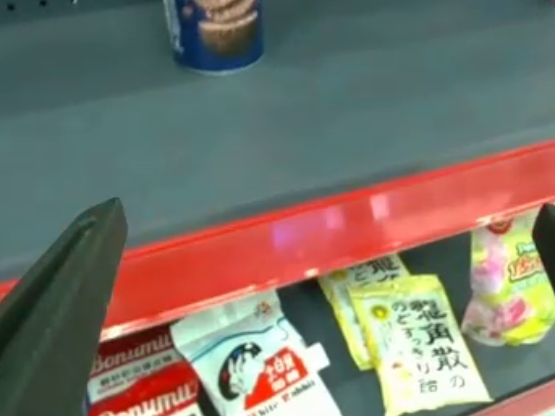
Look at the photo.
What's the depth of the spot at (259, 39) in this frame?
38.6 centimetres.

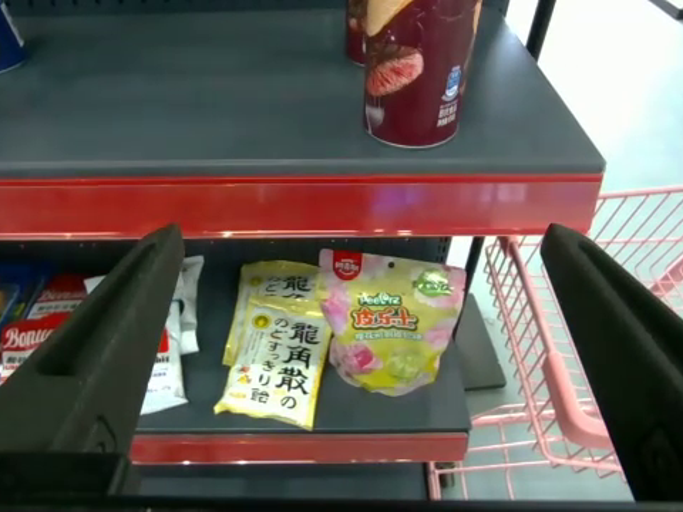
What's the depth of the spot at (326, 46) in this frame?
43.4 centimetres.

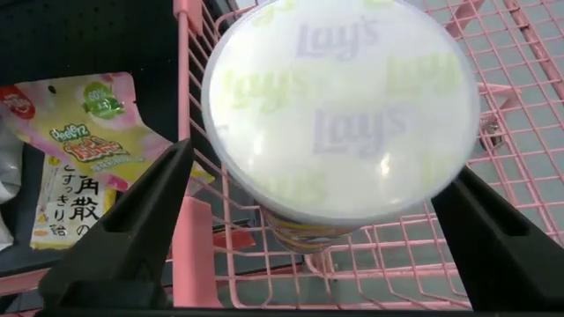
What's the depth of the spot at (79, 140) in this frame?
29.1 centimetres.

